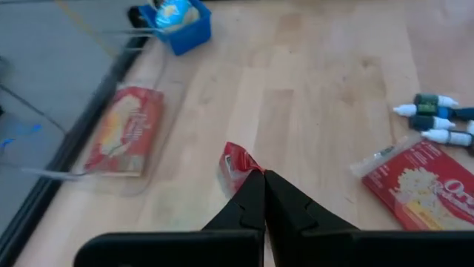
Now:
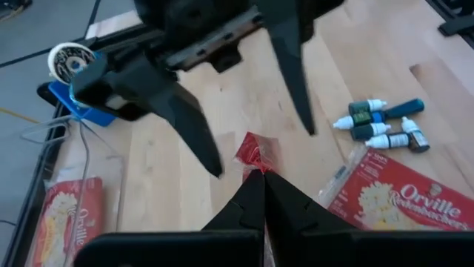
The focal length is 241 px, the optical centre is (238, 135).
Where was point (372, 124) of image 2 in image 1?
[435, 118]
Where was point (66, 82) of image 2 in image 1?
[156, 8]
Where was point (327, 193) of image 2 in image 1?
[369, 163]
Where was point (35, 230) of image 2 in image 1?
[100, 120]
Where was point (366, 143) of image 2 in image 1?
[423, 133]
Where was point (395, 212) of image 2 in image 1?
[433, 199]
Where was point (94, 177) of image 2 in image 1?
[159, 91]
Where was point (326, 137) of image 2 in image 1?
[382, 118]
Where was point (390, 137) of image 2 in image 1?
[451, 133]
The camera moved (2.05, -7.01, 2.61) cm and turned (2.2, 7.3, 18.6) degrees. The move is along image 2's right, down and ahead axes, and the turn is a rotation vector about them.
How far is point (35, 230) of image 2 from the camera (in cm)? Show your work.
In image 1: (100, 120)
Lens distortion: small
With the camera's turn undone = (100, 120) rotated by (-2.2, -7.3, -18.6) degrees = (60, 182)
Shift in y = 182 − 230 = -48 px
Pixels from centre = 182 − 135 = 47 px
Depth = (focal length × move down − pixels from centre × move ahead) ÷ shift = (241 × (-7.01) − 47 × 2.61) ÷ (-48) = (-1689.41 − 122.67) ÷ (-48) = -1812.08 ÷ (-48) = 37.8 cm
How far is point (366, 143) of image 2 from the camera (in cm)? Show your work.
In image 1: (423, 133)
Lens distortion: small
With the camera's turn undone = (423, 133) rotated by (-2.2, -7.3, -18.6) degrees = (370, 93)
Shift in y = 93 − 143 = -50 px
Pixels from centre = 93 − 135 = -42 px
Depth = (focal length × move down − pixels from centre × move ahead) ÷ shift = (241 × (-7.01) − (-42) × 2.61) ÷ (-50) = (-1689.41 − (-109.62)) ÷ (-50) = -1579.79 ÷ (-50) = 31.6 cm
